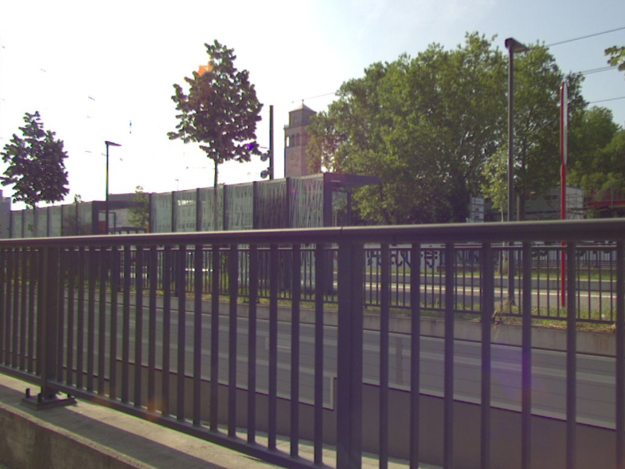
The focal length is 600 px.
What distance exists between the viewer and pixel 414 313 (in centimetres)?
1014

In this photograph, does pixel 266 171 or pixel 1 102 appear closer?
pixel 1 102

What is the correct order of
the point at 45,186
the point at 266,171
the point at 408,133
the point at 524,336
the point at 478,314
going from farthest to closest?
the point at 408,133, the point at 266,171, the point at 45,186, the point at 478,314, the point at 524,336

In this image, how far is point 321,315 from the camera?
32.2 feet

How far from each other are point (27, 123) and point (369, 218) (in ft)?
72.2

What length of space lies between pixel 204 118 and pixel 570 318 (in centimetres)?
969

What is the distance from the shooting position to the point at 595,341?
268 inches

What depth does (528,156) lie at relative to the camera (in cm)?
5530

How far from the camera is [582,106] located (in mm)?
54966

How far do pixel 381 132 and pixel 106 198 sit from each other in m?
31.7

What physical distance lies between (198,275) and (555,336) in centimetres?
893

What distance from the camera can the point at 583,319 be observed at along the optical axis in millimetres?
7590

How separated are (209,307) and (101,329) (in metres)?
4.19

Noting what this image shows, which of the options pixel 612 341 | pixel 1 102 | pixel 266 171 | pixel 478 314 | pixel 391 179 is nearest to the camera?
pixel 612 341

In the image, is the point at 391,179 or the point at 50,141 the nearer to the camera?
the point at 50,141

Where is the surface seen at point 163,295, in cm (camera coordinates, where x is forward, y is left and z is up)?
(1358, 331, -132)

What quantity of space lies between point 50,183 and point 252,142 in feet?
34.2

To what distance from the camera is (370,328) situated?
29.8ft

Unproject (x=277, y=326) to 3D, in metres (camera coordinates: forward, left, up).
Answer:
(10.35, 0.59, -1.53)

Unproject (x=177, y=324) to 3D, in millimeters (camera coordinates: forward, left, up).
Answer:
(12596, 2795, -1823)

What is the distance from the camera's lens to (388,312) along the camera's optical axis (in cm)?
1068

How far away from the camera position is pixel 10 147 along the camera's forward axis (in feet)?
68.0

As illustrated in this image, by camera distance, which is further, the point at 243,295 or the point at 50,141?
the point at 50,141
